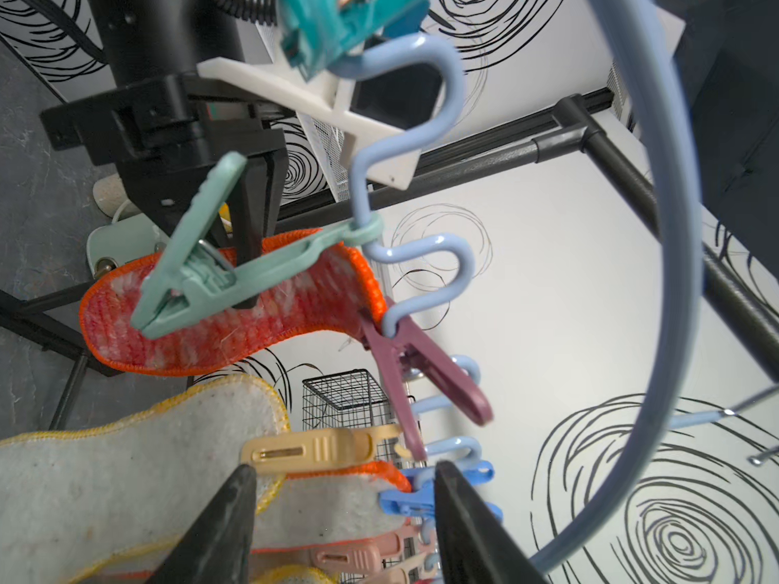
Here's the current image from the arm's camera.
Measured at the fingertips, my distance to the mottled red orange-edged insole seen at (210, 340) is 142 mm.
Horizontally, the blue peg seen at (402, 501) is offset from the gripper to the right.
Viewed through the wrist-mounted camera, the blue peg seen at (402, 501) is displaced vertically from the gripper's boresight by 75 mm down.
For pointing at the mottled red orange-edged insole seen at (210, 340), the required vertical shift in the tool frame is down.
